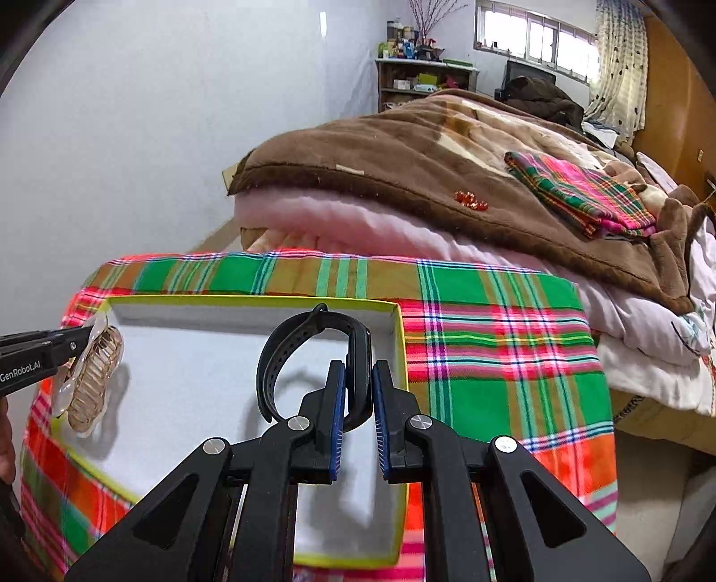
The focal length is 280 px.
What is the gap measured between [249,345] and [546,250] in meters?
0.357

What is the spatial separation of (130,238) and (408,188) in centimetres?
90.2

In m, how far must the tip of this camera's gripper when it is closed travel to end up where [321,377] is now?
0.053

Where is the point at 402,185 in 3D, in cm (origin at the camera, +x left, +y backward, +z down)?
(-6.1, -34.0, -15.2)

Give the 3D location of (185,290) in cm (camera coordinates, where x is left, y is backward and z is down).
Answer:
(16.5, -23.0, -0.9)

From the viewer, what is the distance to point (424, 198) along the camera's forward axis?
334 millimetres

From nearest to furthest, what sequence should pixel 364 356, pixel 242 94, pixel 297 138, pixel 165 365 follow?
pixel 364 356, pixel 165 365, pixel 297 138, pixel 242 94

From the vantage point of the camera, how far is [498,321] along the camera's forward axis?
198 mm

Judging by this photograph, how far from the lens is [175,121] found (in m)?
0.646

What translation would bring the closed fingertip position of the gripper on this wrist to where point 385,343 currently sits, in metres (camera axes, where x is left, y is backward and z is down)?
(-0.019, -0.053, -0.008)

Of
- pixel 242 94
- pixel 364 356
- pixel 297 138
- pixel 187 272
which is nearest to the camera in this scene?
pixel 364 356

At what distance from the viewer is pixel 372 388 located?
0.103 metres

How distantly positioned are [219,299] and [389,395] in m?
0.150

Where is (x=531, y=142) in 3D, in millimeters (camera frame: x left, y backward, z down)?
(-562, -638, -505)

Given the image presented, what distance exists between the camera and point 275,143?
39.7 cm

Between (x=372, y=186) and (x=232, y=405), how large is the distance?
293mm

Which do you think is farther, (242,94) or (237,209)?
(242,94)

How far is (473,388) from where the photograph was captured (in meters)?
0.164

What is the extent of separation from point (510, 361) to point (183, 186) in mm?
1082

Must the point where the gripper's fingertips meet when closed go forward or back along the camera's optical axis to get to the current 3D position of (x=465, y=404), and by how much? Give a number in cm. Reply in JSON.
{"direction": "forward", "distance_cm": 2.9}

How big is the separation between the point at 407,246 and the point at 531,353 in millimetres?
202

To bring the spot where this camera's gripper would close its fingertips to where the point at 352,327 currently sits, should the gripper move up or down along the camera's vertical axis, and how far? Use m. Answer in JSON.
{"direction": "up", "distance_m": 0.024}

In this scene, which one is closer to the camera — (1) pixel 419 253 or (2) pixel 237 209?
(1) pixel 419 253

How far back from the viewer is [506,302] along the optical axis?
20.9 centimetres

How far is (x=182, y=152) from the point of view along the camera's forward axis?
0.738 m

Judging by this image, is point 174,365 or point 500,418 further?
point 174,365

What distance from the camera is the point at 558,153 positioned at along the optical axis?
0.594 meters
